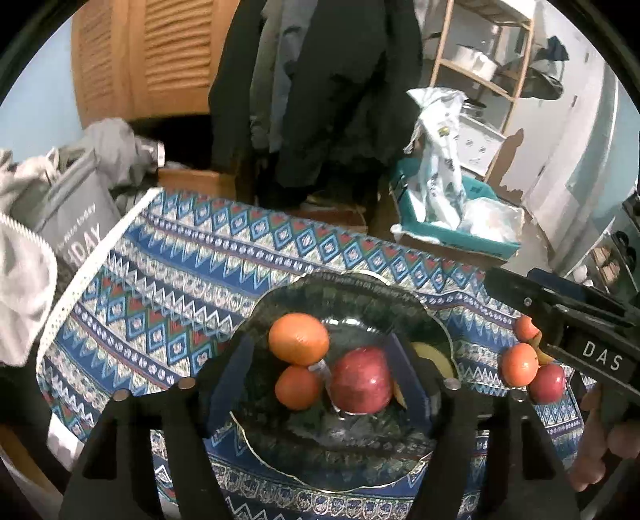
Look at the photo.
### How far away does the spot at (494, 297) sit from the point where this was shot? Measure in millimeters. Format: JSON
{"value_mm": 117}

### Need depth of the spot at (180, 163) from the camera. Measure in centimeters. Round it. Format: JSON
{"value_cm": 72}

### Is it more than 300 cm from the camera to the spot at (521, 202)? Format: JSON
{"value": false}

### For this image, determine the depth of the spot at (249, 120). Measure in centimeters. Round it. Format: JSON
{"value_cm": 46}

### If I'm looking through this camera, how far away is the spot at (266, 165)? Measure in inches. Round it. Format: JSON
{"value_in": 22}

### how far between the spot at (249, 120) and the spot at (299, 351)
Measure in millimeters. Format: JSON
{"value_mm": 486}

